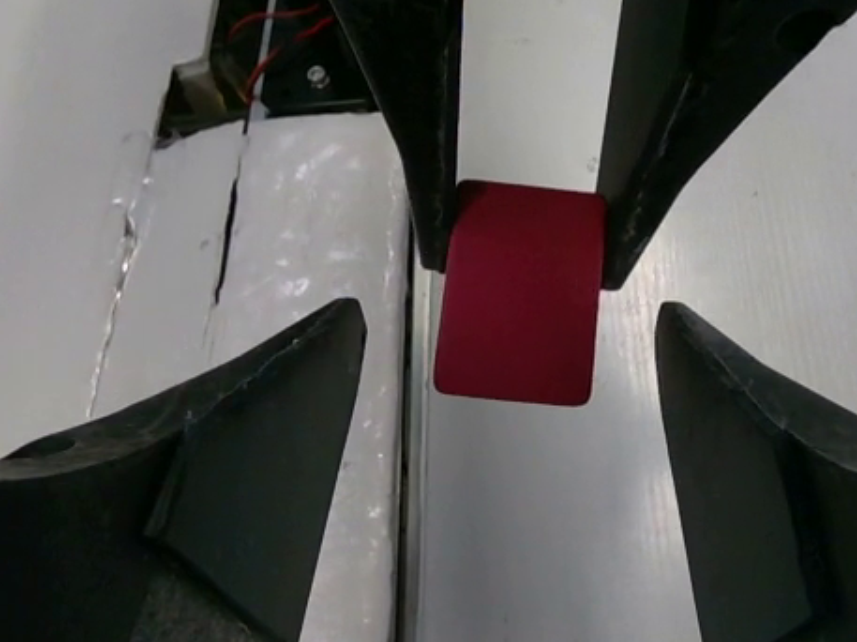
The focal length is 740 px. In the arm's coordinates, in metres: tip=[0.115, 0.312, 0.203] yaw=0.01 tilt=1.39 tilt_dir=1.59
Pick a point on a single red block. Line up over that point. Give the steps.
Single red block: at (518, 290)
Where the gripper would land: (505, 318)
Error right in the image ~ 0.003 m
Error up in the image ~ 0.000 m
Image right, in the arm's axes = (cos(yaw), sin(yaw)) = (cos(0.01), sin(0.01)) = (1.000, 0.010)
Image up, in the arm's axes = (-sin(yaw), cos(yaw)) = (-0.010, 1.000)
Move = error right * image right + error up * image up = 0.003 * (1.000, 0.010) + 0.000 * (-0.010, 1.000) = (0.003, 0.000) m
Goal = tip + move = (0.115, 0.312) + (0.003, 0.000) = (0.118, 0.312) m
Distance to move = sqrt(0.003**2 + 0.000**2) = 0.003 m
Already lined up (within 0.02 m)? 0.003 < 0.02, so yes
